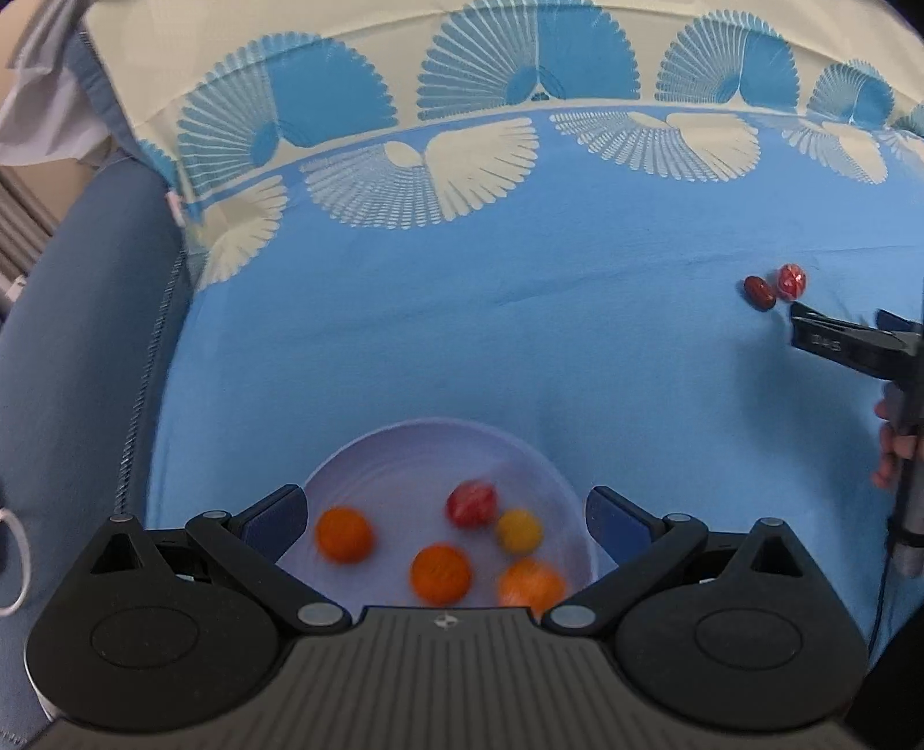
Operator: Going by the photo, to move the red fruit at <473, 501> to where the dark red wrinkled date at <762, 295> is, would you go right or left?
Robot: right
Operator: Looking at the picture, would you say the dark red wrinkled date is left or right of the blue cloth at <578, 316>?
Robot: right
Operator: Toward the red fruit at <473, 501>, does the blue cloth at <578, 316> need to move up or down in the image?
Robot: down
